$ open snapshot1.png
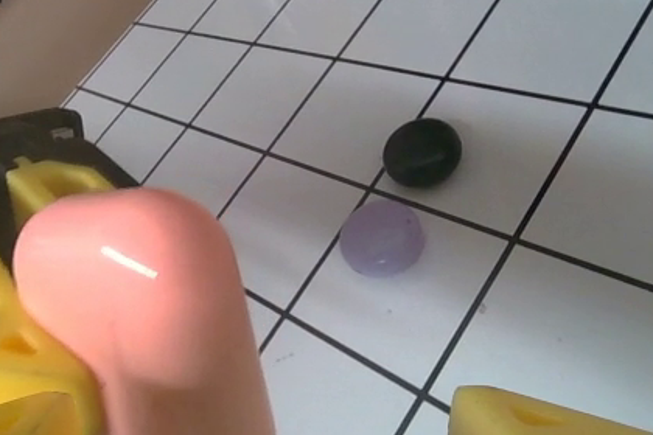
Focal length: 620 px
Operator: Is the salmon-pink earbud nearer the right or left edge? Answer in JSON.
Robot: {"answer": "left"}
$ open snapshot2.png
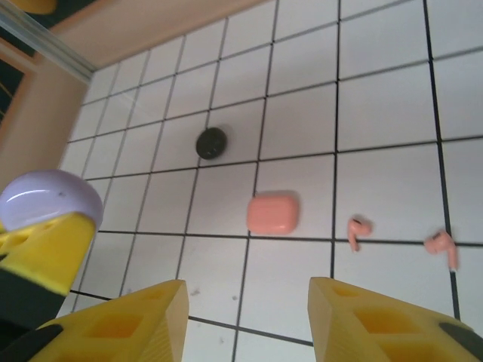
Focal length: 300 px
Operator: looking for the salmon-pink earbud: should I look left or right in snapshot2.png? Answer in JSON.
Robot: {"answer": "right"}
